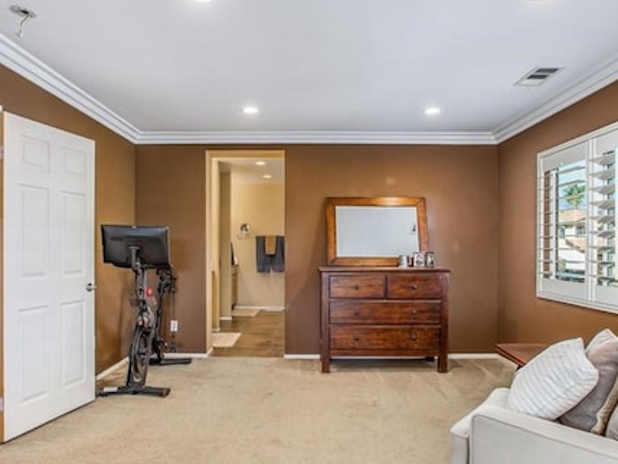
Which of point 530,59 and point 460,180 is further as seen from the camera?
point 460,180

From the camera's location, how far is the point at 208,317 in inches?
192

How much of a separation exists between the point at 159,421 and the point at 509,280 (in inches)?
140

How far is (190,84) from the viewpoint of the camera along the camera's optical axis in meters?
3.42

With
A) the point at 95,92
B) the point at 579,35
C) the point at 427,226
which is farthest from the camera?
the point at 427,226

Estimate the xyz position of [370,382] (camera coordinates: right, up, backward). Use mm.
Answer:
(565, -1369, -3875)

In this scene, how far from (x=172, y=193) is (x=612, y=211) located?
4.10m

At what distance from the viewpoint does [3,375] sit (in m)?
2.71

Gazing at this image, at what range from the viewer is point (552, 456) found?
55.8 inches

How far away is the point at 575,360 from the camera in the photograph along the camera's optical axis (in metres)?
1.55

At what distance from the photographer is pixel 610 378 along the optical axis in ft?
5.12

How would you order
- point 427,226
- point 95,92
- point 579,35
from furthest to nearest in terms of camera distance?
point 427,226, point 95,92, point 579,35

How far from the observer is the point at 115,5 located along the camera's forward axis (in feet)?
7.63

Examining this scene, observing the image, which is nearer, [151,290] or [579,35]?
[579,35]

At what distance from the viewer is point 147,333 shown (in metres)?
3.81

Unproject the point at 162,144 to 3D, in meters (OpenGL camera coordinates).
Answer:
(-1.62, 0.95, -4.94)

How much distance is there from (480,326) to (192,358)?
10.5 feet

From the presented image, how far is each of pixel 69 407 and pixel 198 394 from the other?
92cm

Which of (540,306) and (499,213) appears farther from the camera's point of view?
(499,213)

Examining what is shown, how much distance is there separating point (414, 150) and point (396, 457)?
3315mm

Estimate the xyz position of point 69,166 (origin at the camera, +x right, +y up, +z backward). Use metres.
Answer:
(-1.75, 0.47, -3.29)

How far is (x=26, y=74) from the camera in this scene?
306 cm

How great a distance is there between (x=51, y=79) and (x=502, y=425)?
3.58 m
